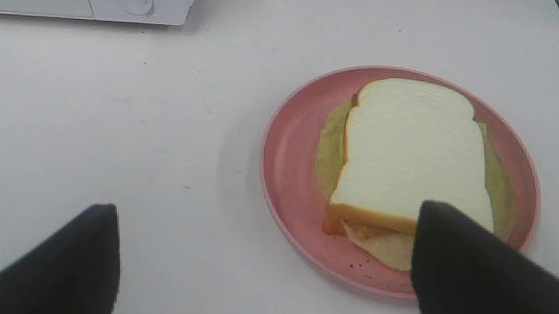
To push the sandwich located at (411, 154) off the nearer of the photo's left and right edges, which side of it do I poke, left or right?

left

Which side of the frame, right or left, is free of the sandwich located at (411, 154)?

left

